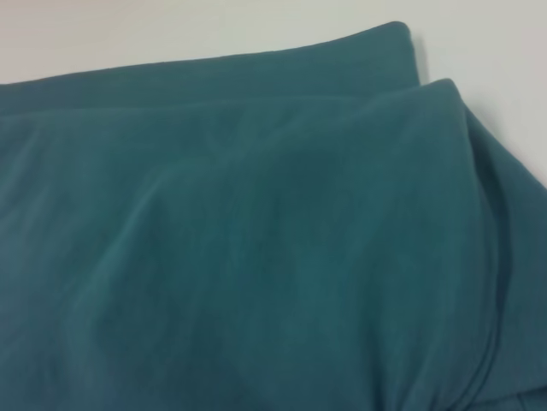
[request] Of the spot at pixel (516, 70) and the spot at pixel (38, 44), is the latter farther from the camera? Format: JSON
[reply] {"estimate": true}
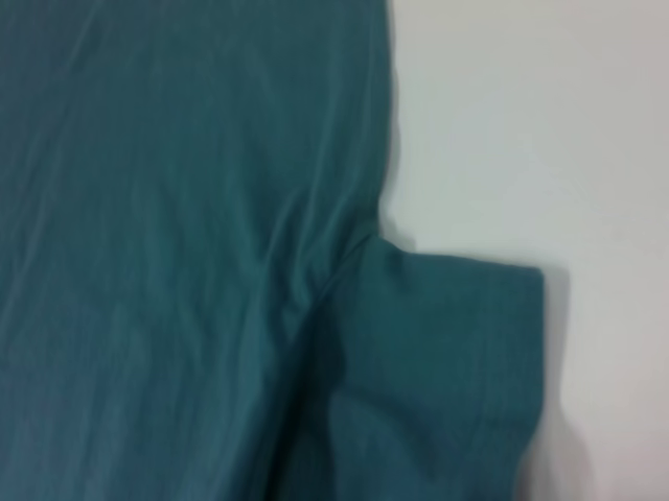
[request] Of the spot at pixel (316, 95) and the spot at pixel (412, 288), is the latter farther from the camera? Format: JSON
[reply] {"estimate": false}
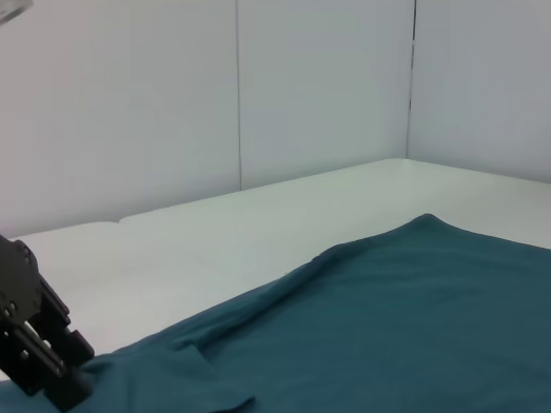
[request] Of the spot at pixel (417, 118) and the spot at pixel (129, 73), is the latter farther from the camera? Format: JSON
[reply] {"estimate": false}
